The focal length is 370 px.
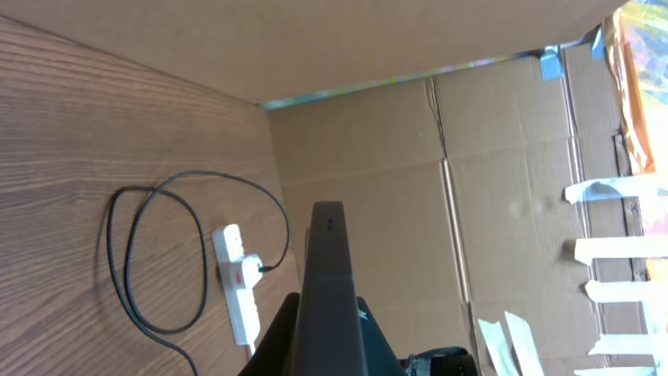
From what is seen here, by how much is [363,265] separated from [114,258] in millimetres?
677

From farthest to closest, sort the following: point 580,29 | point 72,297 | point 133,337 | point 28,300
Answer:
point 580,29, point 133,337, point 72,297, point 28,300

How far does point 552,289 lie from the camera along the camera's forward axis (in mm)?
910

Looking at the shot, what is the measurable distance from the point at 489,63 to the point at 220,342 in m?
0.840

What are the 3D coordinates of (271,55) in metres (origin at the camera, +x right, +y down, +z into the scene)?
(-0.101, -0.213, 0.585)

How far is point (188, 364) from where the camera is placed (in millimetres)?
497

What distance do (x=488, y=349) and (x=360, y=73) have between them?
2.518 ft

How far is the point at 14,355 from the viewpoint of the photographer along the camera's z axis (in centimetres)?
29.0

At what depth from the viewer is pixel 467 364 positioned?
25.4cm

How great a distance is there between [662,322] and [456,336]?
0.479m

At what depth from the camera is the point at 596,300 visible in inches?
35.23

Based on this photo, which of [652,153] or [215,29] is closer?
[215,29]

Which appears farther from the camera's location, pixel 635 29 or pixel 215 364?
pixel 635 29

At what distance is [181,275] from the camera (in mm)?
515

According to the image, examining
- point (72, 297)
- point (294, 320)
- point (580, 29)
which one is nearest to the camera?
point (294, 320)

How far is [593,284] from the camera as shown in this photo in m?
0.892

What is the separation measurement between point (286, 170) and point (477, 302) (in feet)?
1.992

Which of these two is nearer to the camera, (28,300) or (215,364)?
(28,300)

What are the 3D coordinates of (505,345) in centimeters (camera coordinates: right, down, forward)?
(44.1, 40.4, 94.2)

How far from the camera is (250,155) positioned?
2.715 ft

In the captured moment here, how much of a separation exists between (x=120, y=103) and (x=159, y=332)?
0.952 feet

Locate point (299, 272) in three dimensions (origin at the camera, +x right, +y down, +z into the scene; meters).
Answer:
(-0.095, 0.235, 1.016)

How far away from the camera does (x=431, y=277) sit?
0.957m
